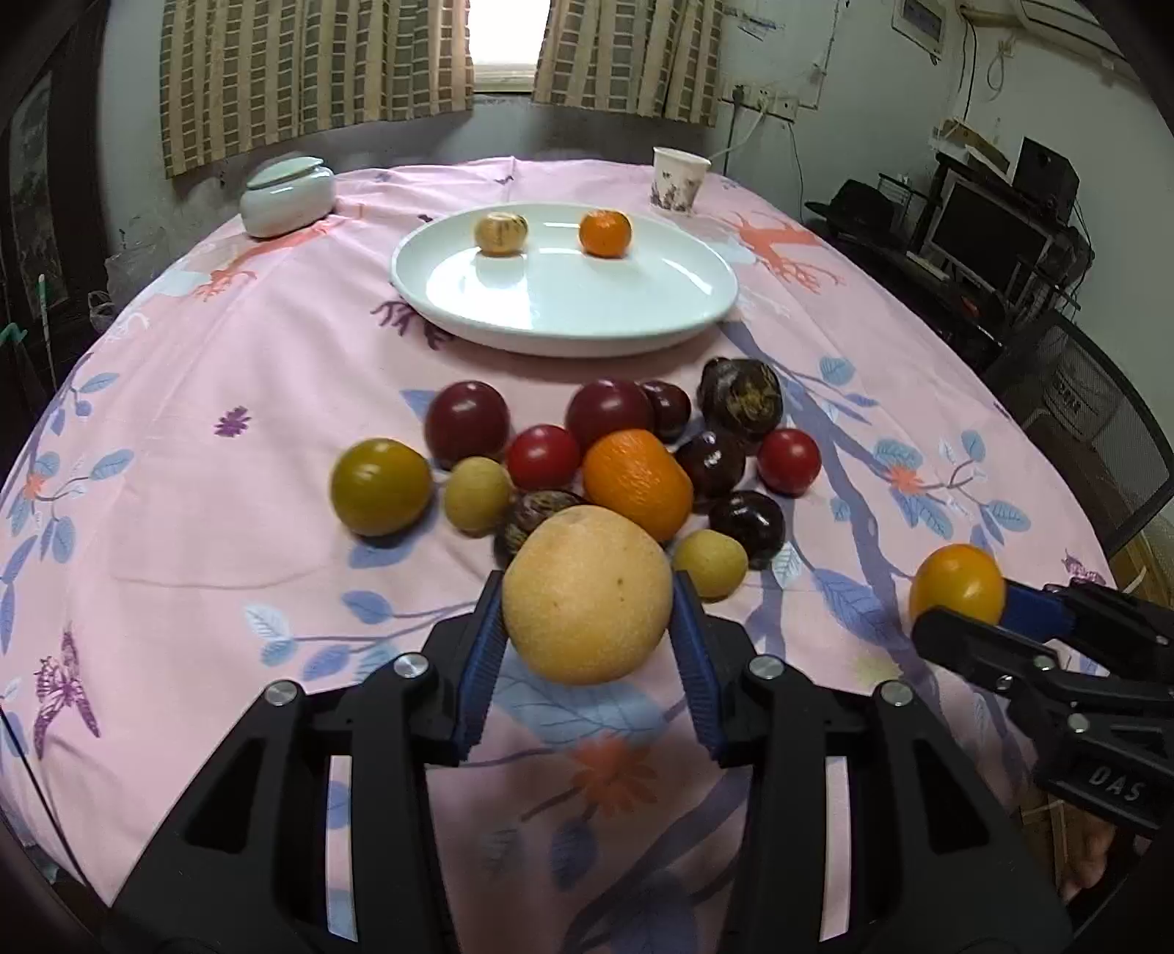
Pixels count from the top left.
depth relative to the camera, the small speckled tan fruit @ (x=588, y=584) vs the white plate @ (x=552, y=299): farther or closer?
Answer:
closer
Is the small speckled tan fruit @ (x=588, y=584) more than 2 centimetres wide? Write 1 for yes and 0 for no.
Answer:
1
From the small speckled tan fruit @ (x=588, y=584), is the white plate @ (x=552, y=299) down or up in the frame?
Answer:
up
